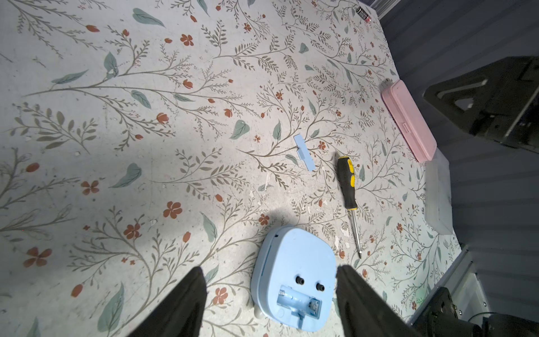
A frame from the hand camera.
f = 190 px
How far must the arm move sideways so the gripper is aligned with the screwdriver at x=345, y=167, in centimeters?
I'd say 12.4 centimeters to the right.
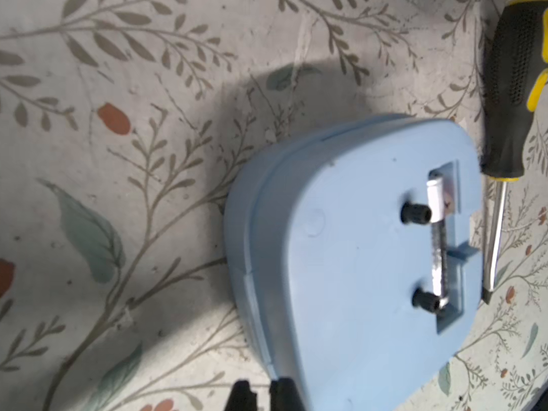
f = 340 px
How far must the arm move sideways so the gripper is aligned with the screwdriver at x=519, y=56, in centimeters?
I'd say 12.3 centimeters to the right.
